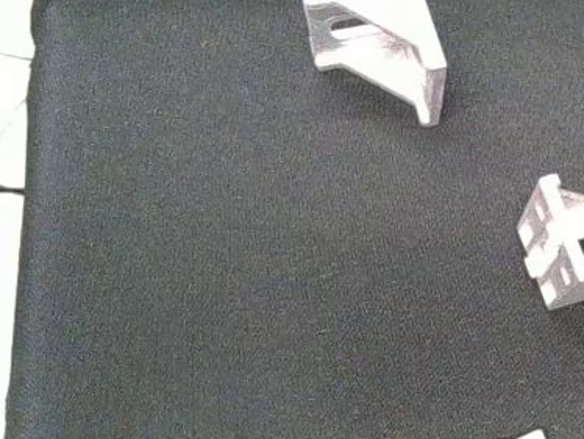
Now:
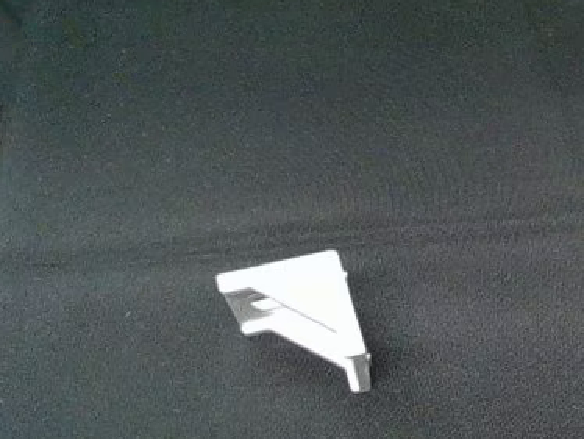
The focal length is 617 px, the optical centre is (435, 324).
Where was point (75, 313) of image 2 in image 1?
[152, 41]
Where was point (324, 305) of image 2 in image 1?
[405, 23]
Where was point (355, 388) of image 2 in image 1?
[425, 121]
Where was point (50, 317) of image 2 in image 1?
[129, 44]
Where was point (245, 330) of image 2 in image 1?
[319, 63]
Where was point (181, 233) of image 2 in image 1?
out of view
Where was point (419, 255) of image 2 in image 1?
[483, 2]
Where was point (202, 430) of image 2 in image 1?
[282, 152]
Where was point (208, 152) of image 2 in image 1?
out of view
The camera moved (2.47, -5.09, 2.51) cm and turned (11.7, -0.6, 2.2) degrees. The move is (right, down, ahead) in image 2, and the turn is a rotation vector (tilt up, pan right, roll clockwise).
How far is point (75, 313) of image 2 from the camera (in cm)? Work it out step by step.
Match in image 1: (152, 41)
Lens distortion: small
Without the rotation = (152, 41) rotated by (-11.7, 0.6, -2.2) degrees = (170, 193)
Shift in y = 193 - 313 = -120 px
Pixels from centre = 193 - 324 = -131 px
Depth = (focal length * move down - pixels from centre * move ahead) / shift = (617 * (-5.09) - (-131) * 2.51) / (-120) = (-3140.53 - (-328.81)) / (-120) = -2811.72 / (-120) = 23.4 cm
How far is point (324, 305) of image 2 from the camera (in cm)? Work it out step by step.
Match in image 1: (405, 23)
Lens distortion: small
Without the rotation = (405, 23) rotated by (-11.7, 0.6, -2.2) degrees = (405, 168)
Shift in y = 168 - 305 = -137 px
Pixels from centre = 168 - 324 = -156 px
Depth = (focal length * move down - pixels from centre * move ahead) / shift = (617 * (-5.09) - (-156) * 2.51) / (-137) = (-3140.53 - (-391.56)) / (-137) = -2748.97 / (-137) = 20.1 cm
